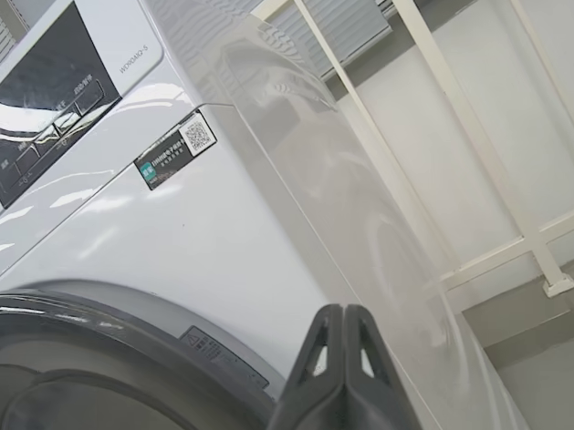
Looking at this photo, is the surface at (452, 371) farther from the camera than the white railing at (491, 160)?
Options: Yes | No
No
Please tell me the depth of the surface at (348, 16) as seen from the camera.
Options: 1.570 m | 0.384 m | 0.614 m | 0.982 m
0.982 m
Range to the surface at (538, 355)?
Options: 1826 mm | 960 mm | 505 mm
960 mm
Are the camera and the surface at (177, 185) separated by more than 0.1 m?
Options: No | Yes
Yes
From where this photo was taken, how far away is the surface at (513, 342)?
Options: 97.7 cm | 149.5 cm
97.7 cm
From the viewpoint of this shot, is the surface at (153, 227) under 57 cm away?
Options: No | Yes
Yes
